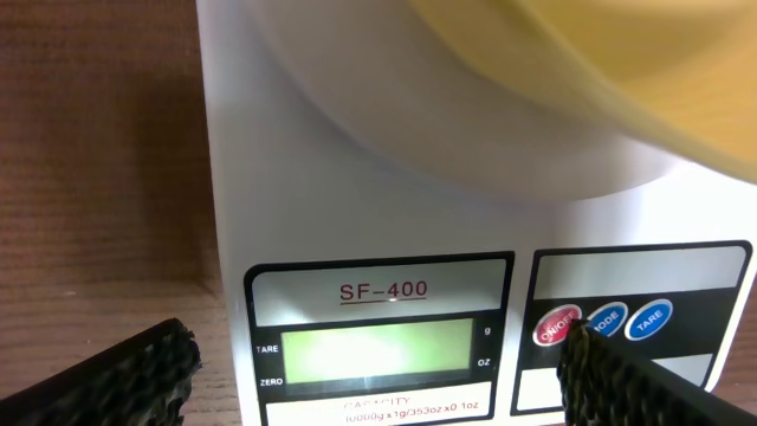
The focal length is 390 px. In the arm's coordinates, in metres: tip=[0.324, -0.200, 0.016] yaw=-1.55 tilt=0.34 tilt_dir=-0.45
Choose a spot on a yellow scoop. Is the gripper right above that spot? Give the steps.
Yellow scoop: at (640, 64)
Going straight down, the gripper lands at: (374, 337)
Offset right in the picture ≈ 0.049 m
Offset up in the picture ≈ 0.066 m
Picture right, in the arm's axes = (cos(yaw), sin(yaw)) = (cos(-1.55), sin(-1.55)) = (0.021, -1.000)
Picture up, in the arm's axes = (-sin(yaw), cos(yaw)) = (1.000, 0.021)
Move = offset right · picture right + offset up · picture up = 0.049 · (0.021, -1.000) + 0.066 · (1.000, 0.021) = (0.067, -0.048) m
New position = tip + move = (0.324, -0.200) + (0.067, -0.048) = (0.391, -0.248) m
Length of the move = √(0.067² + (-0.048)²) = 0.082 m
Lined up (within 0.02 m)? 0.082 ≥ 0.02, so no
